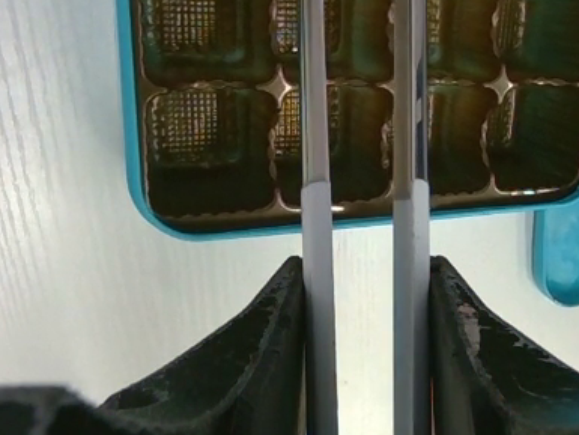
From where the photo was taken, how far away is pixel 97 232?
10.58 inches

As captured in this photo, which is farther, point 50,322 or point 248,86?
point 50,322

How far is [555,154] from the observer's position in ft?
0.838

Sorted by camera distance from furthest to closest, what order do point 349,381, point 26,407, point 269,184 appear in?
point 349,381 > point 269,184 > point 26,407

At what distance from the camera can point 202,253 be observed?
282 millimetres

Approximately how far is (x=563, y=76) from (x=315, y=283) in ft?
0.576

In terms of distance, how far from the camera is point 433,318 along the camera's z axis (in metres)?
0.109

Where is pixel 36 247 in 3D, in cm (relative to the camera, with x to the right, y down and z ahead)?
(-9.6, 1.1, 26.5)

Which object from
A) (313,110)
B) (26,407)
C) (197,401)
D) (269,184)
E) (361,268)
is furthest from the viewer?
(361,268)

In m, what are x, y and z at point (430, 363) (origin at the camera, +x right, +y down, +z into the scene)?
(0.025, 0.026, 0.113)

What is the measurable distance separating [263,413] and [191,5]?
193mm

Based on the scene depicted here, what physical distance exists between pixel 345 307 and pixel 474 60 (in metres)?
0.132

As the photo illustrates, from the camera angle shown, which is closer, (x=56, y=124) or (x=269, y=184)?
(x=269, y=184)

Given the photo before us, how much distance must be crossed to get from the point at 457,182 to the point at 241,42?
0.097 m

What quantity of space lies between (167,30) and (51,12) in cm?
4.0

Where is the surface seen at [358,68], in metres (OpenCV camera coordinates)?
(0.027, -0.057, 0.245)

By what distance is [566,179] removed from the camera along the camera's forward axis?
253 mm

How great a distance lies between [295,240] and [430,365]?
0.591 ft

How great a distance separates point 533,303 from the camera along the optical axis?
13.33 inches

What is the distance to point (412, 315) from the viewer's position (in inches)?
4.67

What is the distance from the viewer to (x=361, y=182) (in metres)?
0.240

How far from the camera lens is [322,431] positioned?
0.118m

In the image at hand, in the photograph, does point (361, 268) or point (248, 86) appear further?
point (361, 268)
